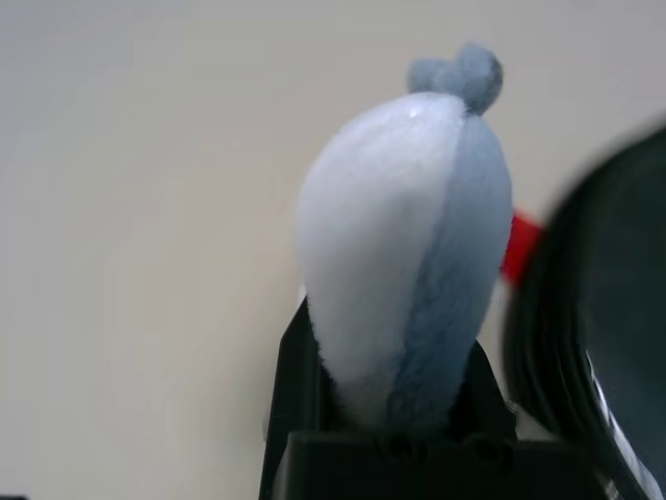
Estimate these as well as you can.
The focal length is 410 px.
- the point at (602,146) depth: 17 centimeters
